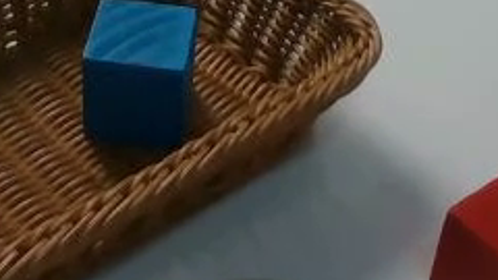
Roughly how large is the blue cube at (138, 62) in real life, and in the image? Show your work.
Real size ≈ 7.2 cm
Edge pixels: (133, 147), (143, 2)
Size in pixels = √((143 - 133)² + (147 - 2)²) = 145 px
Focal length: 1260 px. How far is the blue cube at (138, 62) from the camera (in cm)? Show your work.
Distance = focal length · real size / size in pixels = 1260 · 7.2 / 145 = 62.6 cm
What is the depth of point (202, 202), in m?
0.609
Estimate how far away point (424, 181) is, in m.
0.640
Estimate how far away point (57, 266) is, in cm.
55.5
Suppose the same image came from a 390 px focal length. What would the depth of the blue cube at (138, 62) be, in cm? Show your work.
Distance = focal length · real size / size in pixels = 390 · 7.2 / 145 = 19.4 cm
